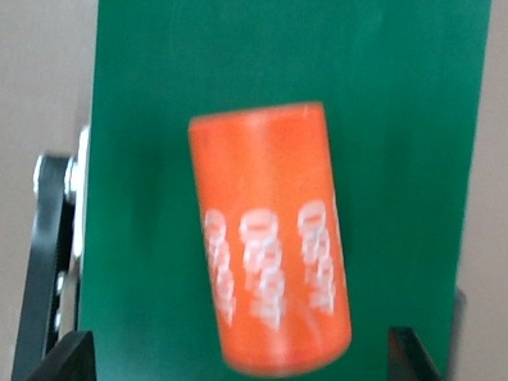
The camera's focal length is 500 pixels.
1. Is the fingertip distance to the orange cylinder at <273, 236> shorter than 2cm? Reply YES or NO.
NO.
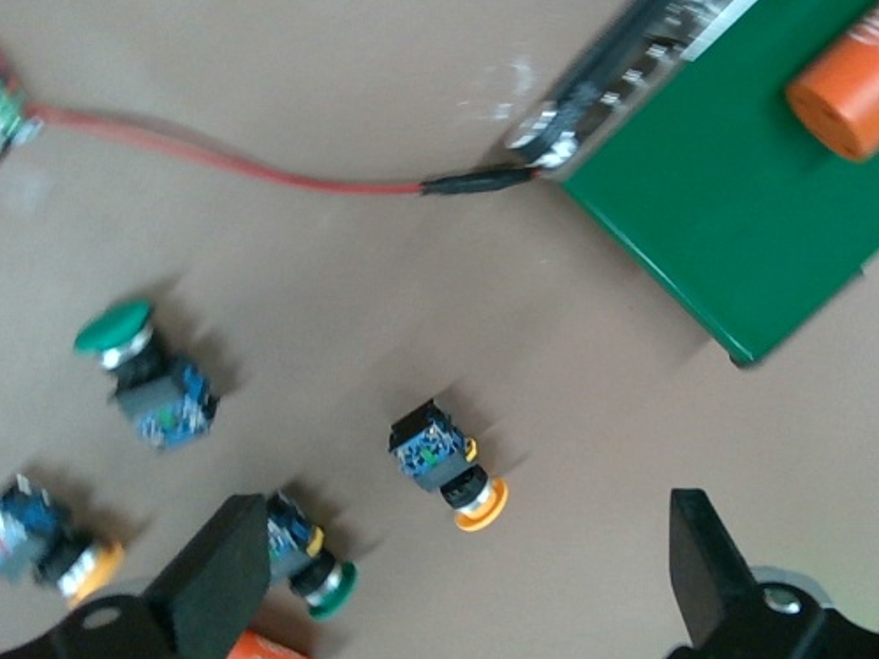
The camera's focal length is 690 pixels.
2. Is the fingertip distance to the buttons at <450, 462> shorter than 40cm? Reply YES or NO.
YES.
